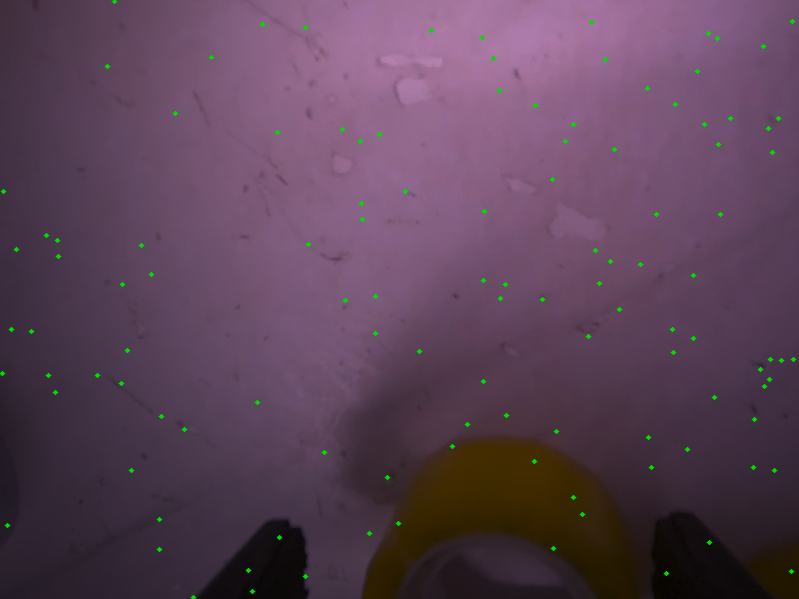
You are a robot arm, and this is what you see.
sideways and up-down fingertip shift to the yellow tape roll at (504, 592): Right 0.2 inches, down 0.7 inches
